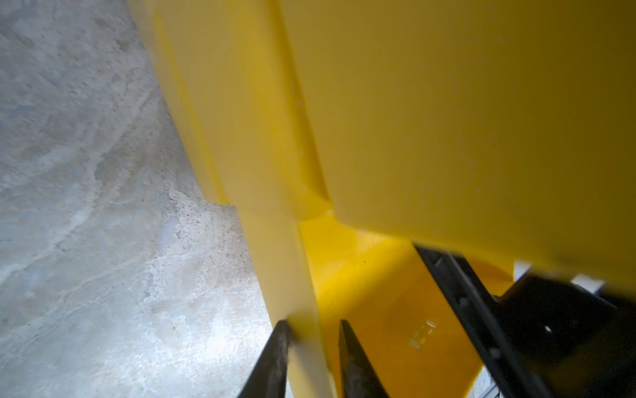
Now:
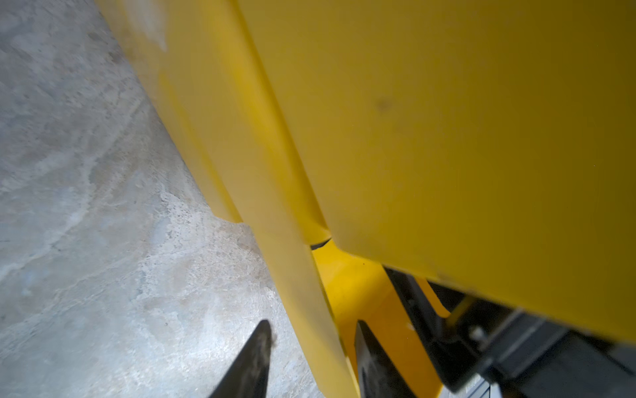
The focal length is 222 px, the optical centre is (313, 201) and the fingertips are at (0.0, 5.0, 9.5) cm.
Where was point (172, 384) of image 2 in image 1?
[179, 390]
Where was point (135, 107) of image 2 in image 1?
[143, 100]
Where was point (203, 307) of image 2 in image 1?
[212, 311]
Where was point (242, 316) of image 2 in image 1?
[252, 320]
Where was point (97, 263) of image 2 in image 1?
[103, 264]
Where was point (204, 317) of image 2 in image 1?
[213, 321]
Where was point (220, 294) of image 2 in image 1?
[229, 297]
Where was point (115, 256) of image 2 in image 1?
[122, 257]
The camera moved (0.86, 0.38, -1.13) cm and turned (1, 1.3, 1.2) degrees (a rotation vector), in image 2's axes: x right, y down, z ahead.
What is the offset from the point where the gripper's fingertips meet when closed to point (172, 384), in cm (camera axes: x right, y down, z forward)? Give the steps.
Same point in image 1: (179, 390)
Lens distortion: small
With the camera's turn undone = (179, 390) rotated by (-1, -1.3, -1.2) degrees = (174, 402)
Shift in y = 402 − 384 = 18 px
Pixels from centre = 402 − 201 = 201 px
Depth = (focal length × move down − pixels from centre × move ahead) ÷ shift = (222 × 0.38 − 201 × (-1.13)) ÷ 18 = (84.36 − (-227.13)) ÷ 18 = 311.49 ÷ 18 = 17.3 cm
Right of the camera ≈ -11.1 cm
Down from the camera ≈ 13.3 cm
From the fingertips = (right, down, depth) − fingertips = (-11.1, 13.3, 17.3) − (0.0, 5.0, 9.5) = (-11.1, 8.3, 7.8) cm
Between the fingers? no
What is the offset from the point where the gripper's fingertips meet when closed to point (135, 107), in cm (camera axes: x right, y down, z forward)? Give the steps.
Same point in image 1: (143, 100)
Lens distortion: small
With the camera's turn undone = (143, 100) rotated by (-1, -1.3, -1.2) degrees = (134, 107)
Shift in x = 134 − 135 = -1 px, too small to triangulate
Estimated depth ≈ 15.6 cm
Right of the camera ≈ -12.6 cm
Down from the camera ≈ -6.2 cm
From the fingertips = (right, down, depth) − fingertips = (-12.6, -6.2, 15.6) − (0.0, 5.0, 9.5) = (-12.6, -11.2, 6.1) cm
Between the fingers? no
